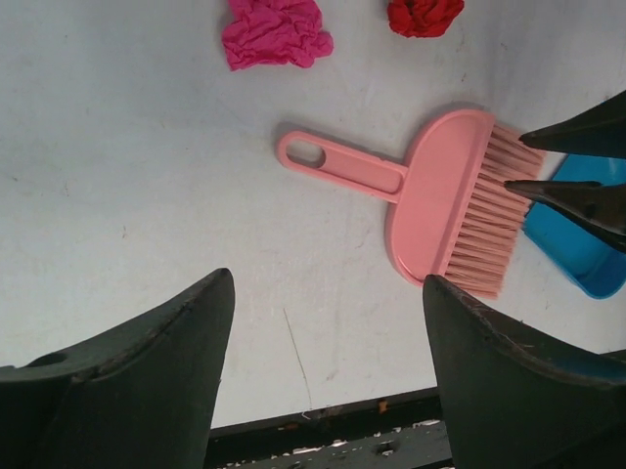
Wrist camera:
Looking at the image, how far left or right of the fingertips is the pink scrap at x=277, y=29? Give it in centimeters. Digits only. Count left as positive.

2.4

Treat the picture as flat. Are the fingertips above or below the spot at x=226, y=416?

above

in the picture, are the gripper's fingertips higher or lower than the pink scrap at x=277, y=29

lower

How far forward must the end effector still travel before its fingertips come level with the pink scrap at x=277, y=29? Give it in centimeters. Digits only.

12.5

